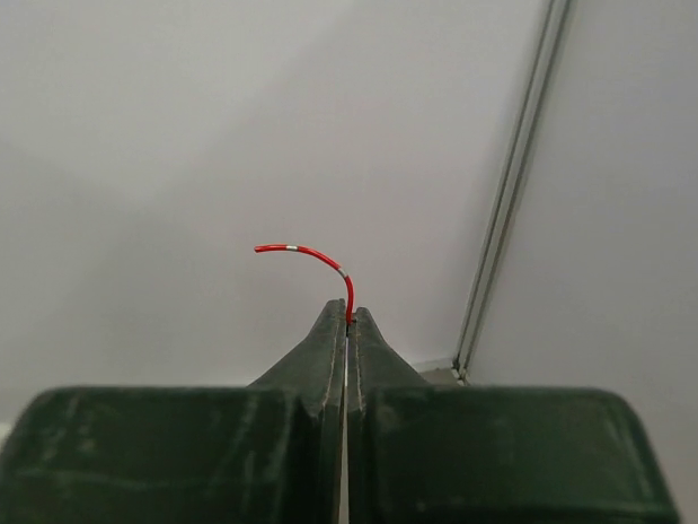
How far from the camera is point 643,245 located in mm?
493

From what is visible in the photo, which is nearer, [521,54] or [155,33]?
[155,33]

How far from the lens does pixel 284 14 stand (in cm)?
52.1

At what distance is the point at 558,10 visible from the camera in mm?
576

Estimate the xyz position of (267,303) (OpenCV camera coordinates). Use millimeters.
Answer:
(-137, 70, 751)

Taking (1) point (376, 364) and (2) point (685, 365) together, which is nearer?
(1) point (376, 364)

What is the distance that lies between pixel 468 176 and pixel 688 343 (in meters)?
0.38

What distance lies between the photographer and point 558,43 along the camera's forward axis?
1.957 feet

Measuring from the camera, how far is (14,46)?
479 mm

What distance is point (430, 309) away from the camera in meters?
0.85

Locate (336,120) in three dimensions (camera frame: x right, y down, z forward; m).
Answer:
(-0.017, -0.195, 0.607)

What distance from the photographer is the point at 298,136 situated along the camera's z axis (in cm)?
60.7

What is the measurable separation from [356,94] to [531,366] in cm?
50.5

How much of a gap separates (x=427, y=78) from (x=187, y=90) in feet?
1.04

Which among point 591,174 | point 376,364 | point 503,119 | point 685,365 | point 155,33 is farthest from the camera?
point 503,119

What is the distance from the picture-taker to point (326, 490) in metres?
0.07

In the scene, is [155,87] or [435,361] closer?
[155,87]

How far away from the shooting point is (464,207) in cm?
74.1

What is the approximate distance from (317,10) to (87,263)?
46.7 cm

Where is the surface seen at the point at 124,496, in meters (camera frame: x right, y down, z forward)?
(-0.015, 0.016, 0.030)

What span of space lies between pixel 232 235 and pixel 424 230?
31.4 centimetres

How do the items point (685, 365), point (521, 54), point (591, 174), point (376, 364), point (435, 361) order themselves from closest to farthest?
point (376, 364)
point (685, 365)
point (591, 174)
point (521, 54)
point (435, 361)

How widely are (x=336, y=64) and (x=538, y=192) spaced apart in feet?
1.15
